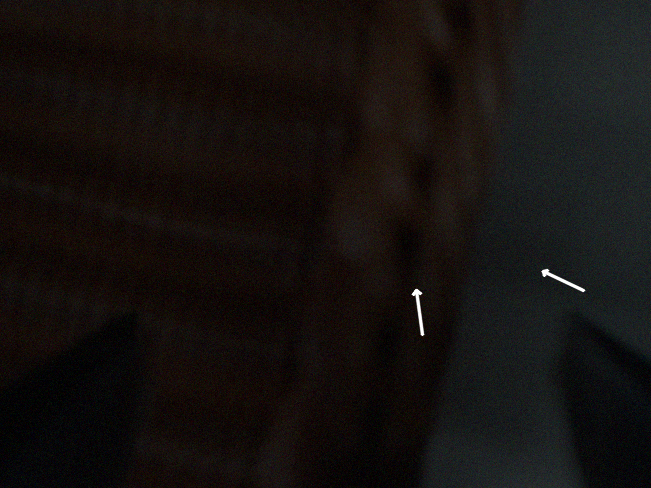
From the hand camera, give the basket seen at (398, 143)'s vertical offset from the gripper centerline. Up: 2.9 centimetres
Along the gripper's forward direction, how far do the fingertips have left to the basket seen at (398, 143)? Roughly 1.4 centimetres
